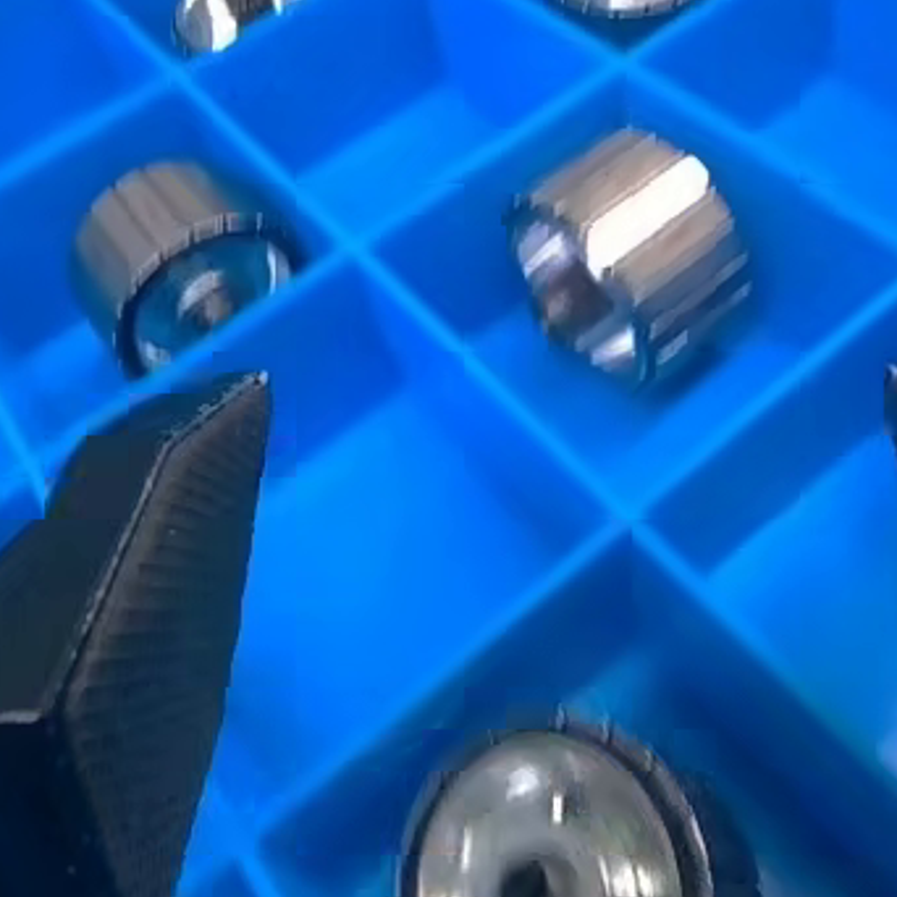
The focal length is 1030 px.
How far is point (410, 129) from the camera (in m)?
0.204
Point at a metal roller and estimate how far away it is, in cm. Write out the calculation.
Position in the image: (549, 851)
Endpoints: (413, 827), (722, 827)
Apparent size = 722 - 413 = 309 px
True size ≈ 3.3 cm
Distance from the camera = focal length × true size / apparent size = 1030 × 3.3 / 309 = 11.0 cm
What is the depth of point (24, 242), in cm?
17.5
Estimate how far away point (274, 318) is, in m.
0.145
